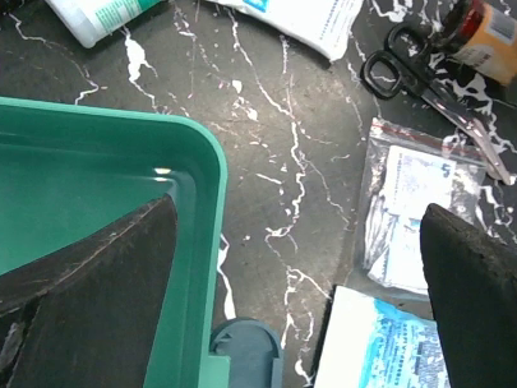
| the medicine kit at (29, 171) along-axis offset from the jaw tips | 10.0cm |
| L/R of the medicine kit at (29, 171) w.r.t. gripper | left |
